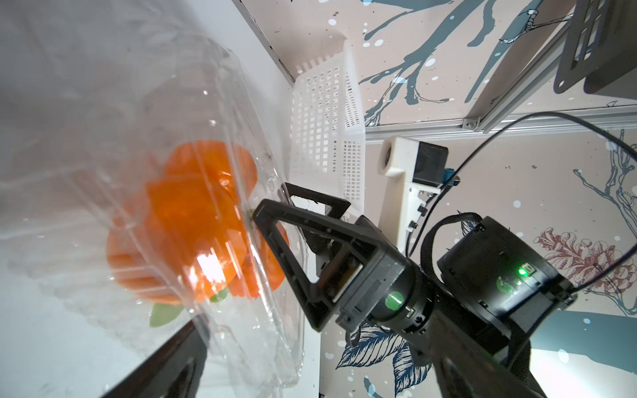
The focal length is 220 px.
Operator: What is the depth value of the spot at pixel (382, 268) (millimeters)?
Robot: About 133 millimeters.
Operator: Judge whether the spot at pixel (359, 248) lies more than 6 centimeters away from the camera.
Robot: yes
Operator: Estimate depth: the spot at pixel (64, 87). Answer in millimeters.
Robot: I'd estimate 120 millimeters.
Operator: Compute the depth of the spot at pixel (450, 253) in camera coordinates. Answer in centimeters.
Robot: Around 19.9 centimeters.
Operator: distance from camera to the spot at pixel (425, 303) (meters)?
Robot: Its depth is about 0.183 meters.
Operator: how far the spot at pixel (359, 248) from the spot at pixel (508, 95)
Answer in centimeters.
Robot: It's about 50.1 centimeters.
